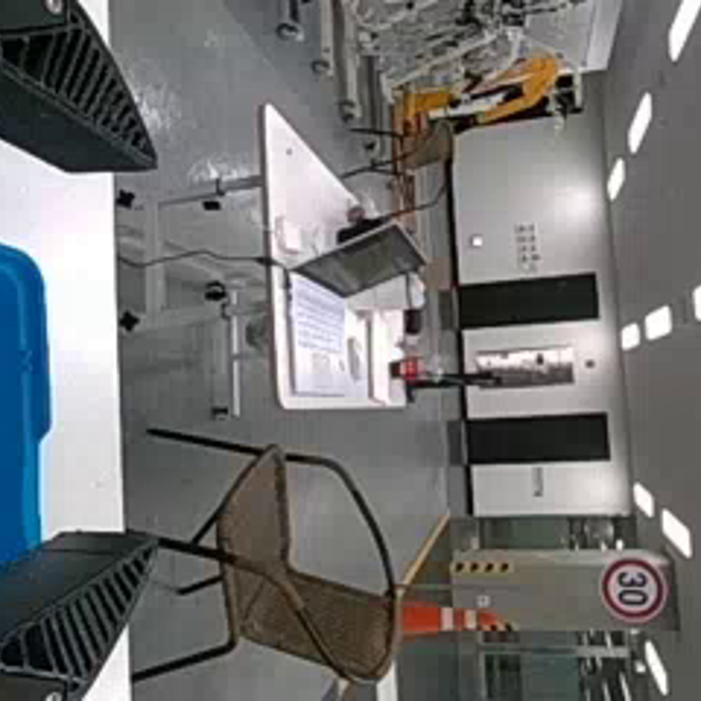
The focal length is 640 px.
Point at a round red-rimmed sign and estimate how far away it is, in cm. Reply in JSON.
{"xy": [632, 585], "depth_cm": 444.7}
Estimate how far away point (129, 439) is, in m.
1.87
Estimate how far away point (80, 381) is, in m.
0.56
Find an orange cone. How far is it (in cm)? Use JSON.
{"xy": [427, 620], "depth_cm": 453.9}
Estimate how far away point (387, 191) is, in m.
5.46
